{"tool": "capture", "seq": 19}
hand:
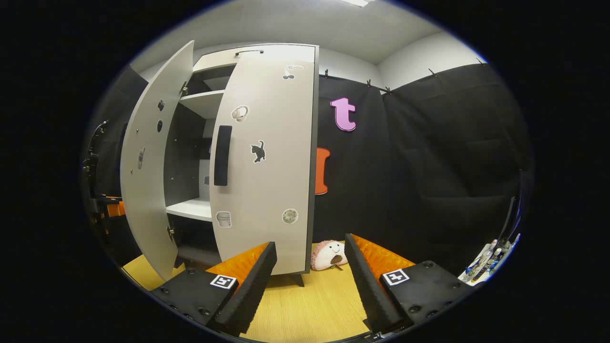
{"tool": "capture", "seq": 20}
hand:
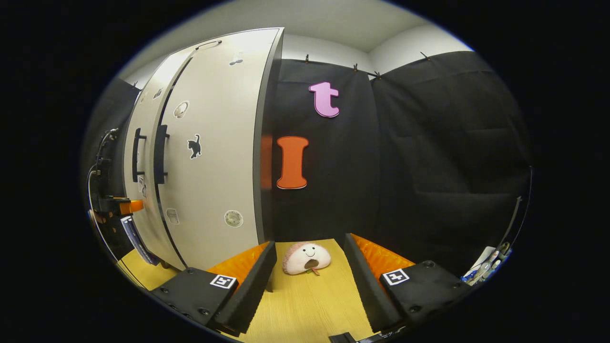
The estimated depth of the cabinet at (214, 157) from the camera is 30.0 centimetres.
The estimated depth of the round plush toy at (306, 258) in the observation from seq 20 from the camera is 54.7 centimetres.
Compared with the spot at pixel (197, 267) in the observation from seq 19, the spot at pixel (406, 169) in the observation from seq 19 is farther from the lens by 50.1 centimetres.
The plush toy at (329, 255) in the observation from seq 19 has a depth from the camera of 60.6 centimetres.
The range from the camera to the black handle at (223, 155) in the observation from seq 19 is 31.1 centimetres.
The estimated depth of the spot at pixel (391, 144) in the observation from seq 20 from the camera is 88.2 centimetres.
